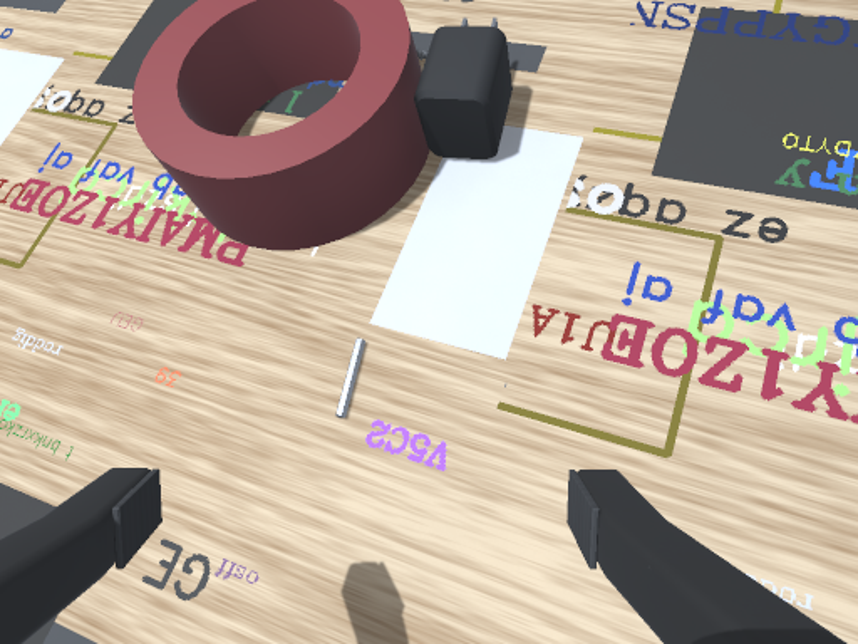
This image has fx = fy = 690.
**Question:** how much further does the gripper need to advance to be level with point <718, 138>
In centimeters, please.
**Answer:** Roughly 14.0 centimetres

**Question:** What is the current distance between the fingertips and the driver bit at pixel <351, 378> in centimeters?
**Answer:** Roughly 11.0 centimetres

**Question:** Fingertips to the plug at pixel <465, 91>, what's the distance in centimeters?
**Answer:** Roughly 16.8 centimetres

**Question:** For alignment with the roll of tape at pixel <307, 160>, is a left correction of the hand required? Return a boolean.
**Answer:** True

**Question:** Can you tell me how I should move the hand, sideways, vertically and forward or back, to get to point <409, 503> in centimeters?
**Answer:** 0.8 centimetres to the right, then 3.7 centimetres down, then 8.2 centimetres forward

